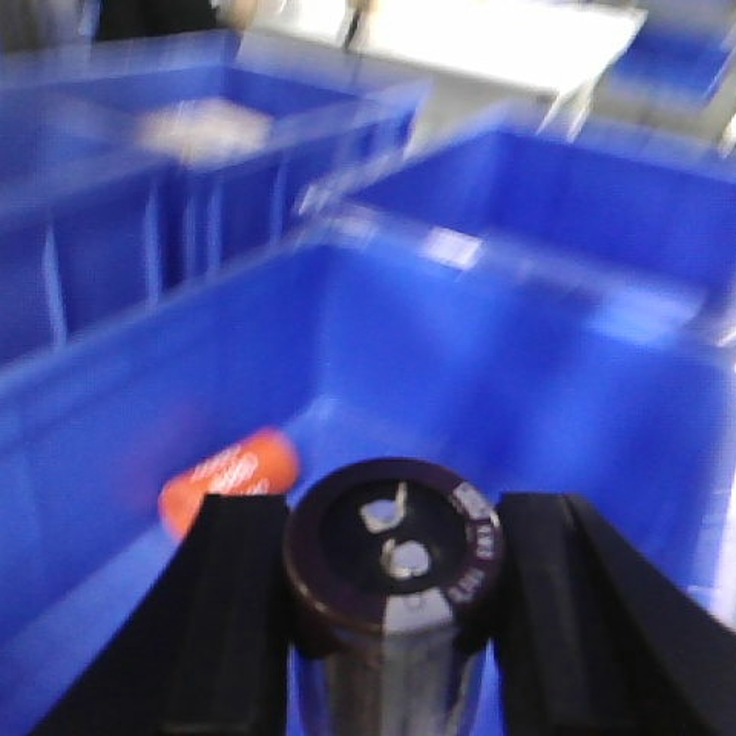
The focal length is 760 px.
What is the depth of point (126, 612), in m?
0.426
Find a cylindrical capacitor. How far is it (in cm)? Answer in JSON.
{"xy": [393, 540], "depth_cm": 9.5}
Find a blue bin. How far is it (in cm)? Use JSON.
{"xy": [341, 338], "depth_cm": 59.0}
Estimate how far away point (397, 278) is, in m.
0.554
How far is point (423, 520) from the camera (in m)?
0.099
